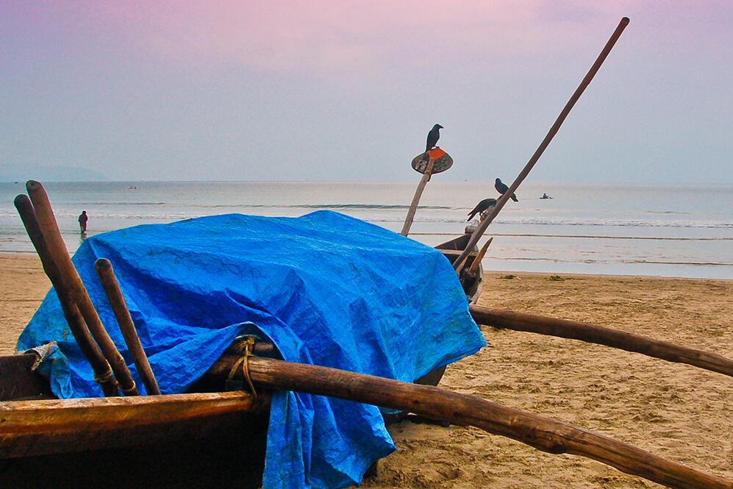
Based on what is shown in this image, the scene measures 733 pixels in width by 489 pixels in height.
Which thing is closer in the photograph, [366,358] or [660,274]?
[366,358]

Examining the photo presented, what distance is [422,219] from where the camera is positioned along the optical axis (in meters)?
39.2

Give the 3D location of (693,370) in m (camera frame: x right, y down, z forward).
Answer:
(3.10, 1.19, 6.88)

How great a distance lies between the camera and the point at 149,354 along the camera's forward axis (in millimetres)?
3024

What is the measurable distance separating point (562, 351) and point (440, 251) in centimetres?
287

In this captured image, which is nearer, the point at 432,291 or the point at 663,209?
the point at 432,291

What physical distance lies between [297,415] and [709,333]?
7.31 meters

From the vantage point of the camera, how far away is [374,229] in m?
5.15

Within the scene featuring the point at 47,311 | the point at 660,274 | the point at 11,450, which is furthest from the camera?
the point at 660,274

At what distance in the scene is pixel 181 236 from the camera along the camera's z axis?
3.75 m

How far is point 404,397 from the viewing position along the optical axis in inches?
107

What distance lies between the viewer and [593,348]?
7.90 meters

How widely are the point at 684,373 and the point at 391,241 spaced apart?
3.60 m

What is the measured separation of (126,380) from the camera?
2.58 meters

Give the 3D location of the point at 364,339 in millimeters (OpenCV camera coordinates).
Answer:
(-3, 441, 3516)

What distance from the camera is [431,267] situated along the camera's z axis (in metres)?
4.59

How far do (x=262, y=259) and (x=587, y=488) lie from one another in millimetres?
2315

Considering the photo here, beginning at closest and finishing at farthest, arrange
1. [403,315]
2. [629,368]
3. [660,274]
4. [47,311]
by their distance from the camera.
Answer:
[47,311]
[403,315]
[629,368]
[660,274]

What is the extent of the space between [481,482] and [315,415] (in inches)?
68.7

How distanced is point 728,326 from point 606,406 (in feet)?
14.2

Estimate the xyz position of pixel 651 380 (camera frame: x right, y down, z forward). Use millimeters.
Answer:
(2542, 1216, 6518)

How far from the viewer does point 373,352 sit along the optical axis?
3.54 meters

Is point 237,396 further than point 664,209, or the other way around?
point 664,209
